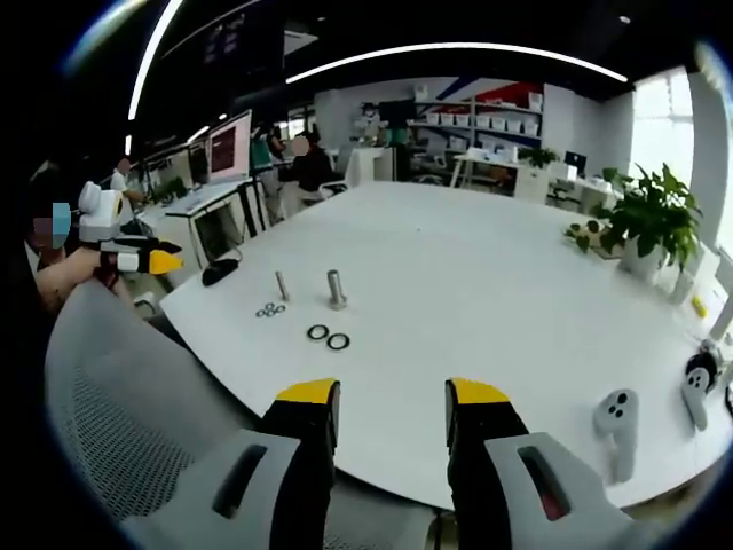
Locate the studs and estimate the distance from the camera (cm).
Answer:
(336,289), 39.6 cm

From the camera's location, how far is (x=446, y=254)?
554 mm

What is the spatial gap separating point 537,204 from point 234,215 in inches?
96.67

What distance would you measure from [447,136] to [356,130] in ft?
6.765

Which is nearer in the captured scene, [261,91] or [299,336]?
[299,336]

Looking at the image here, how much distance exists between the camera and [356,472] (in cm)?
18.5

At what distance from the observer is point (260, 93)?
155.3 cm

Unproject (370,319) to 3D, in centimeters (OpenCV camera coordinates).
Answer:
(-2.1, 7.3, 38.8)

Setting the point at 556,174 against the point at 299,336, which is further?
the point at 556,174

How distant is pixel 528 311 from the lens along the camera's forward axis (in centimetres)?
37.5

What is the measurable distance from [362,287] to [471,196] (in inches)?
31.25

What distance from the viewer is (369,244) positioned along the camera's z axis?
61.8 centimetres

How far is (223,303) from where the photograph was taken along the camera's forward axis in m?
0.434

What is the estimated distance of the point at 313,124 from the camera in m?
4.782

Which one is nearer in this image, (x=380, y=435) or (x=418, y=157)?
(x=380, y=435)

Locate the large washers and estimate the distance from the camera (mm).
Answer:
(328,337), 356 mm

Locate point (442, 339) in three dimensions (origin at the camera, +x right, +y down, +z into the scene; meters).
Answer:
(0.088, 0.097, 0.342)

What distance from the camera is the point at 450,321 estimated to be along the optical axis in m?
0.373

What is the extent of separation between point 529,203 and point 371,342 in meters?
1.031
